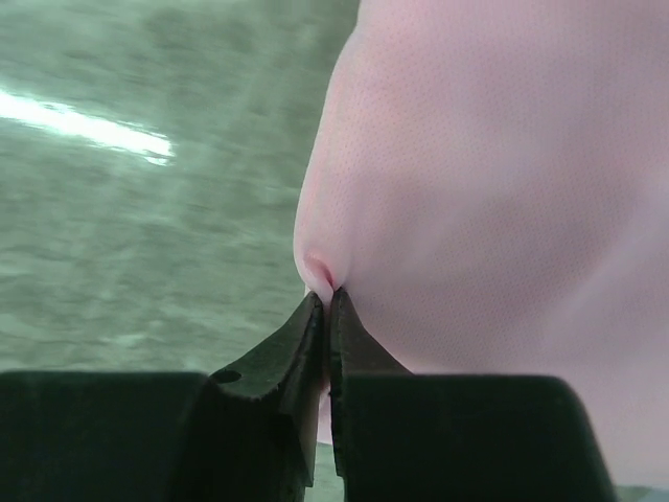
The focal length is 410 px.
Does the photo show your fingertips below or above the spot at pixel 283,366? Above
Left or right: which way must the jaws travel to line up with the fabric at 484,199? Right
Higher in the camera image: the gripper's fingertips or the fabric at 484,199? The fabric at 484,199
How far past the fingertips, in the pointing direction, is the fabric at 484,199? Roughly 1.7 centimeters
